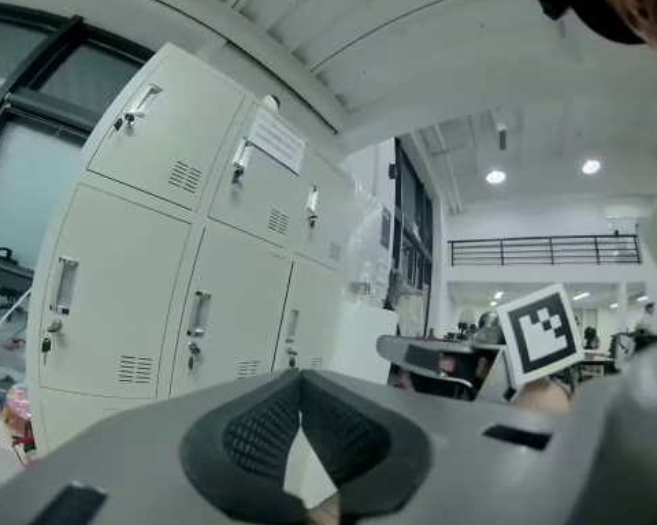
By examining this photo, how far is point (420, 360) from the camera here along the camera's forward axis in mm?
180

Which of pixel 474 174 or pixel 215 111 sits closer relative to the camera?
pixel 215 111

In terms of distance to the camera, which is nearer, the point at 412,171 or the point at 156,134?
the point at 156,134

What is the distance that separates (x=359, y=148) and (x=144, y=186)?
176.5 cm

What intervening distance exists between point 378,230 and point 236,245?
96.2 cm

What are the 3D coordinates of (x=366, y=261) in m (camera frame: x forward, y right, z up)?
(1.115, 0.202, 0.004)

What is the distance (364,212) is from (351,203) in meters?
0.222

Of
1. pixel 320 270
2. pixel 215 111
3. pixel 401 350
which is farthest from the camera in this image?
pixel 320 270

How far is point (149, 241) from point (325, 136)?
160.9 centimetres

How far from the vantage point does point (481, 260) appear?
18.106ft

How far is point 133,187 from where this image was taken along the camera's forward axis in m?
0.304

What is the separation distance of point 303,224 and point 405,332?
8.050 ft

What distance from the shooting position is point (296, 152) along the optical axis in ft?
2.211

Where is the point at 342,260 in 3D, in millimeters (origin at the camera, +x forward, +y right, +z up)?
(871, 61, 9)

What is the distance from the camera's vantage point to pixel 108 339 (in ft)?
0.837

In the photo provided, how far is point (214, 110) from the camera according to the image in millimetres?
438

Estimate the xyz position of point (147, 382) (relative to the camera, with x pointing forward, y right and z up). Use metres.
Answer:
(0.303, -0.381, -0.261)

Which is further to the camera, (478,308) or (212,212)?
(478,308)

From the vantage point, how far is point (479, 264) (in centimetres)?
552.1

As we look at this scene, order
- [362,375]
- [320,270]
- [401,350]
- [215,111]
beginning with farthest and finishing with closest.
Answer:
[362,375] > [320,270] > [215,111] > [401,350]

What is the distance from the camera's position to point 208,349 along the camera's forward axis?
422 mm

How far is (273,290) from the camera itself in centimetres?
58.3

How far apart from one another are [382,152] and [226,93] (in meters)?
2.359
